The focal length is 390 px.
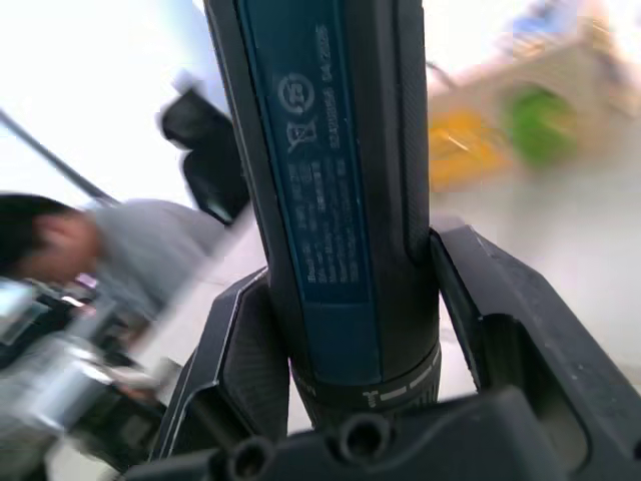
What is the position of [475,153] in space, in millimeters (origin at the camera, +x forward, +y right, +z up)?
(385, 152, 82)

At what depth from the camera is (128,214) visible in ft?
2.94

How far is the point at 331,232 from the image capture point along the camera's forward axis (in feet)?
0.21

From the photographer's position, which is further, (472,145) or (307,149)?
(472,145)

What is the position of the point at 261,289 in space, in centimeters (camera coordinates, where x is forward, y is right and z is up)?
(8.4, -1.3, -1.1)

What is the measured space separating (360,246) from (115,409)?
0.26 m

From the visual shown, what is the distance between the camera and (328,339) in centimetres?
7.6

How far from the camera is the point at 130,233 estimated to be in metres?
0.88

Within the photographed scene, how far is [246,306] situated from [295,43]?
1.86 inches

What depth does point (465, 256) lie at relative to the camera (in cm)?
6.8

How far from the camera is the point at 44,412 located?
0.25 metres

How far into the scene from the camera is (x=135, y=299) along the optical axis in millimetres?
880

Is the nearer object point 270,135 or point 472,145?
point 270,135

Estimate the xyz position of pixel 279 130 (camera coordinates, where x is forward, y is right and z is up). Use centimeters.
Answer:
(6.1, -0.6, 1.7)

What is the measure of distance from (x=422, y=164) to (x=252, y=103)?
1.18 inches

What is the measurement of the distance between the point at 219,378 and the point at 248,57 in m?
0.05

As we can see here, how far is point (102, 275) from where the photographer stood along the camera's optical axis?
0.87 metres

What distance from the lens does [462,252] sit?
0.07 meters

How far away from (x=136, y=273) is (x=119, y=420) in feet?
2.24

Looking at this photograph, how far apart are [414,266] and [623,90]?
34.7cm
